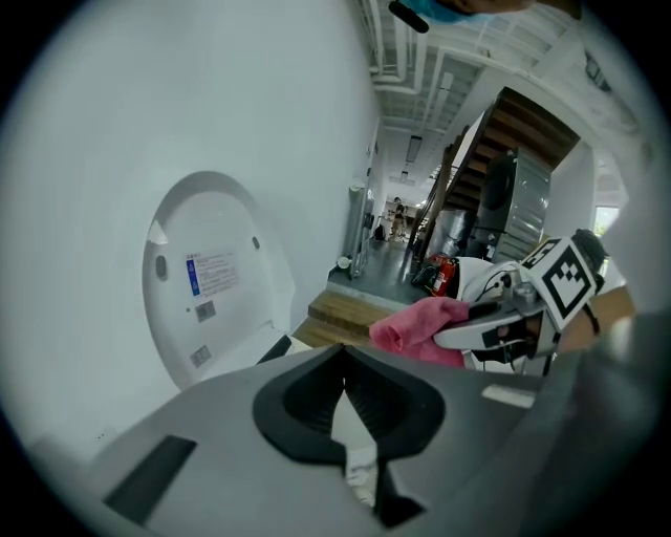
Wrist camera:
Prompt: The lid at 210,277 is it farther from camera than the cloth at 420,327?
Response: yes

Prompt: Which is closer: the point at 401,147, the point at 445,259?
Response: the point at 445,259

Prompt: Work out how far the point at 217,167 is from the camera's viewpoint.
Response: around 1.1 ft

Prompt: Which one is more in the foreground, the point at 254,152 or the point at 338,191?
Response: the point at 254,152

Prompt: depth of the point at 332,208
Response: around 4.0 ft

